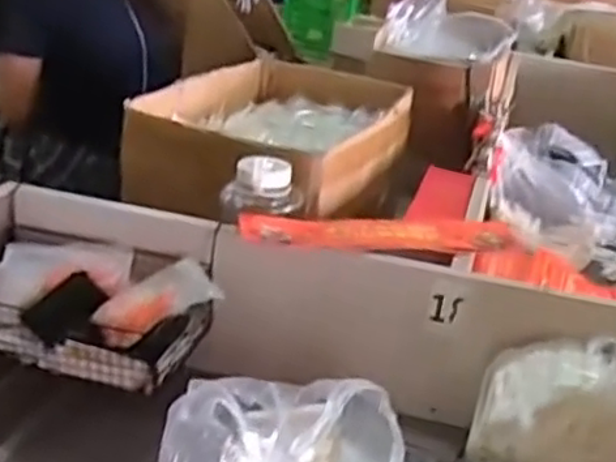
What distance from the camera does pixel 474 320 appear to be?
3.063ft

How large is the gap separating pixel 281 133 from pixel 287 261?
482 millimetres

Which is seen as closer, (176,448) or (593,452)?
(176,448)

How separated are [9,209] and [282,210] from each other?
327mm

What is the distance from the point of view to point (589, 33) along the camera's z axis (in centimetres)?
216.5

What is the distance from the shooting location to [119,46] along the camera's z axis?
1736mm

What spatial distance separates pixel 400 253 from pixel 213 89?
1.963 feet

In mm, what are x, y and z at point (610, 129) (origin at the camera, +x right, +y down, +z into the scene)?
(732, -244, 1892)

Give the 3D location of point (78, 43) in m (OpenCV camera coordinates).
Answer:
(-0.476, -0.395, 1.756)

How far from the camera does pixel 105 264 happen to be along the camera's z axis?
0.946 metres

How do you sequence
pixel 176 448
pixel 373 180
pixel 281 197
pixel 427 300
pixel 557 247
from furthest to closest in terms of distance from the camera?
pixel 557 247, pixel 373 180, pixel 281 197, pixel 427 300, pixel 176 448

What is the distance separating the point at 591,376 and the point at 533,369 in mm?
65

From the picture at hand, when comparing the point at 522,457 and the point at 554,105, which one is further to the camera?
the point at 554,105

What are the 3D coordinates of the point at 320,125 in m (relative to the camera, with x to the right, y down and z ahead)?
(0.025, -0.181, 1.396)

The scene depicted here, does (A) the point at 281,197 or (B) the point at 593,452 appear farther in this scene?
(A) the point at 281,197

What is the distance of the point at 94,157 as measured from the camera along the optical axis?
1791 millimetres

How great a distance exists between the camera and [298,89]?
1.568 m

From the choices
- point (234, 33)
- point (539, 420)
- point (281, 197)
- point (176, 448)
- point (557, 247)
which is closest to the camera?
point (176, 448)

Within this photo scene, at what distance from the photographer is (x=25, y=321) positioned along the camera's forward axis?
93.1 cm

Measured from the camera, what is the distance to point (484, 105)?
1495 mm

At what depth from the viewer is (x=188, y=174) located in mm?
1238

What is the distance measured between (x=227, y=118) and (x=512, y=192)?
54.9 centimetres

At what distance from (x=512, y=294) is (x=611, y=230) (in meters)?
0.534
